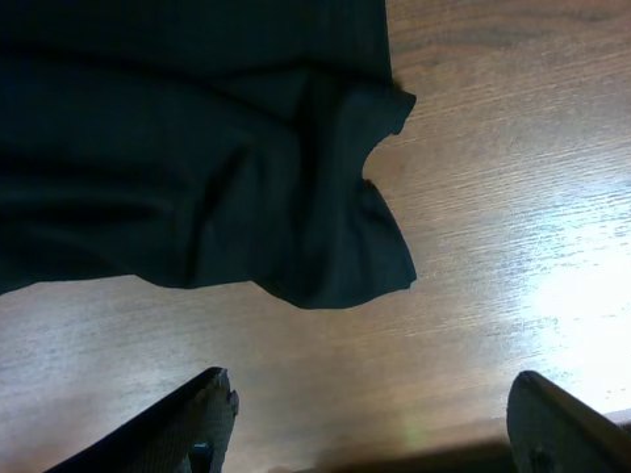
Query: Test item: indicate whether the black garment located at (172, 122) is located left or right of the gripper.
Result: Left.
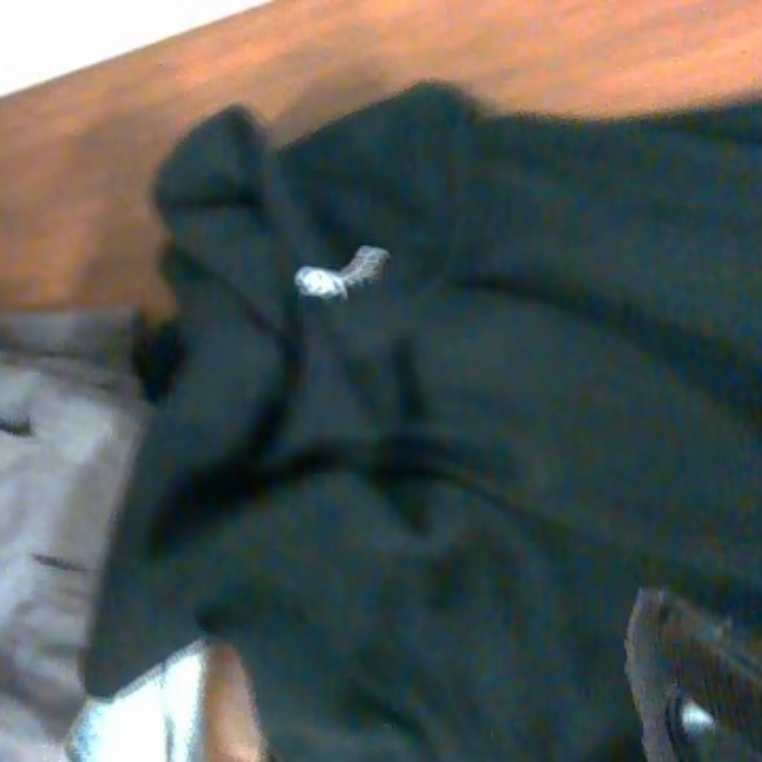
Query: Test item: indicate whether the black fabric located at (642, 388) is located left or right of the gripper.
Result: Right.
